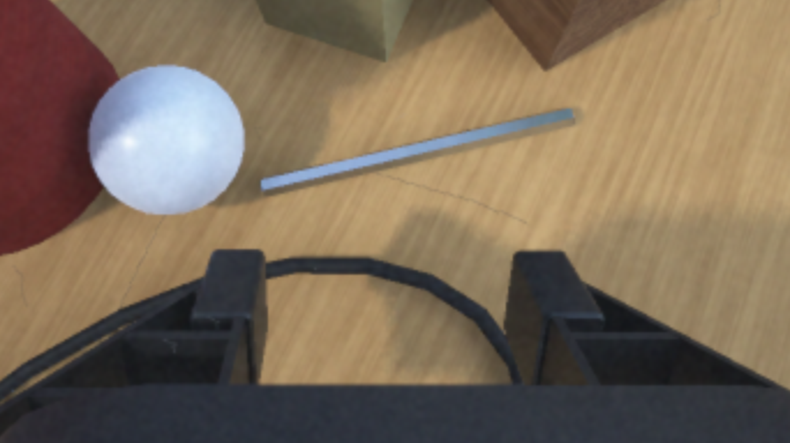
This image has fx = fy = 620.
the driver bit observed depth = 0.152 m
TCP lateral offset to the driver bit = 0.011 m right
offset from gripper axis to the ball = 0.045 m left, then 0.019 m up
move to the surface at x=1, y=121 in tool frame = 0.075 m left, then 0.026 m up, then 0.019 m forward
